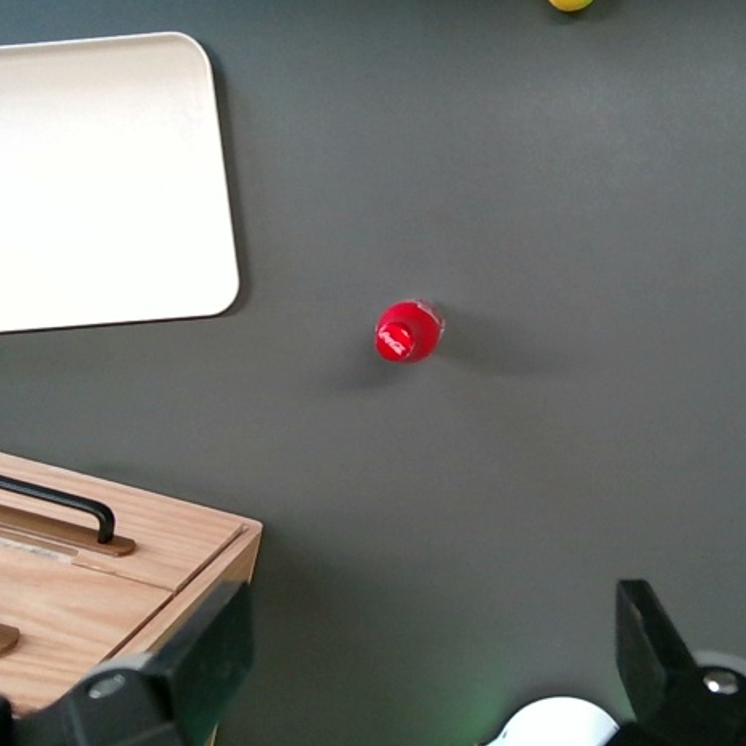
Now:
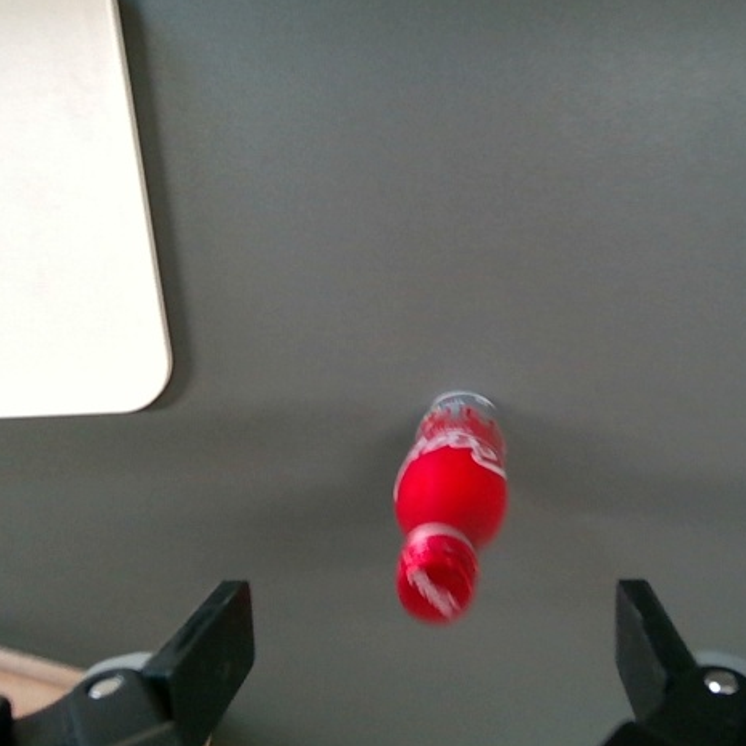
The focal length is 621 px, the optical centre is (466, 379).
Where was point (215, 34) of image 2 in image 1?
[268, 86]
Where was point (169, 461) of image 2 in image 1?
[236, 347]
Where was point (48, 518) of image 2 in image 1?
[158, 388]
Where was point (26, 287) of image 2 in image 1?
[151, 239]
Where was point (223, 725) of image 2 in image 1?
[268, 531]
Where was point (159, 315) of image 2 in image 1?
[232, 254]
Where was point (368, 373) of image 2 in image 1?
[360, 287]
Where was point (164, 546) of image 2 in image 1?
[232, 405]
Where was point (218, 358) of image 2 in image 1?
[268, 280]
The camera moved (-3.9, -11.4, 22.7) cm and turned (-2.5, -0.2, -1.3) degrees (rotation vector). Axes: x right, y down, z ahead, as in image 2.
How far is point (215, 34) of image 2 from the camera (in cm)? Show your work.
Same point in image 1: (268, 86)
Lens distortion: small
Corrected for the turn = (268, 86) rotated by (2.5, 0.2, 1.3) degrees = (273, 48)
Disparity in x = 273 − 215 = 58 px
Pixels from centre = 273 − 466 = -193 px
Depth = (focal length × move right − pixels from centre × move ahead) / disparity = (621 × (-3.9) − (-193) × 22.7) / 58 = (-2421.9 − (-4381.1)) / 58 = 1959.2 / 58 = 33.8 cm
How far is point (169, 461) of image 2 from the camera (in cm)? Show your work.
Same point in image 1: (236, 347)
Lens distortion: small
Corrected for the turn = (236, 347) rotated by (2.5, 0.2, 1.3) degrees = (239, 315)
Disparity in y = 315 − 461 = -146 px
Pixels from centre = 315 − 379 = -64 px
Depth = (focal length × move down − pixels from centre × move ahead) / disparity = (621 × (-11.4) − (-64) × 22.7) / (-146) = (-7079.4 − (-1452.8)) / (-146) = -5626.6 / (-146) = 38.5 cm
